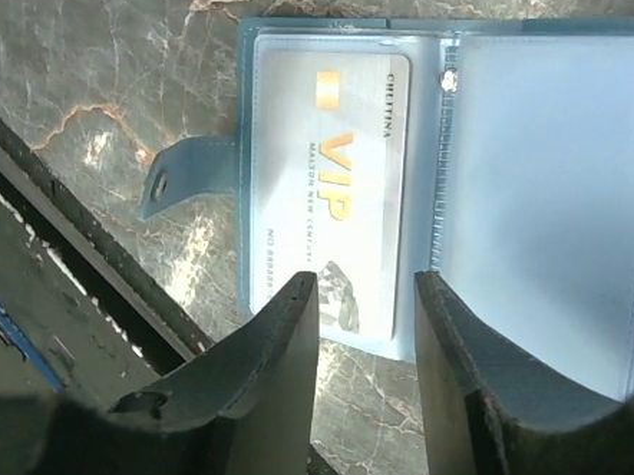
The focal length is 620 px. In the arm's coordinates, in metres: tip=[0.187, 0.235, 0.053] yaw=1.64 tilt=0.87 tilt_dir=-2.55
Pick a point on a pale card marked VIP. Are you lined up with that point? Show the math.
Pale card marked VIP: at (330, 174)
Spot straight below the gripper: (429, 254)
Error right in the picture ≈ -0.033 m
Error up in the picture ≈ 0.022 m
Picture right, in the arm's axes = (cos(yaw), sin(yaw)) = (cos(1.64), sin(1.64)) = (-0.069, 0.998)
Picture up, in the arm's axes = (-sin(yaw), cos(yaw)) = (-0.998, -0.069)
Move = error right × picture right + error up × picture up = -0.033 × (-0.069, 0.998) + 0.022 × (-0.998, -0.069) = (-0.020, -0.034) m
Goal = tip + move = (0.187, 0.235) + (-0.020, -0.034) = (0.167, 0.201) m
Length of the move = √((-0.020)² + (-0.034)²) = 0.039 m
Lined up (within 0.02 m)? 0.039 ≥ 0.02, so no
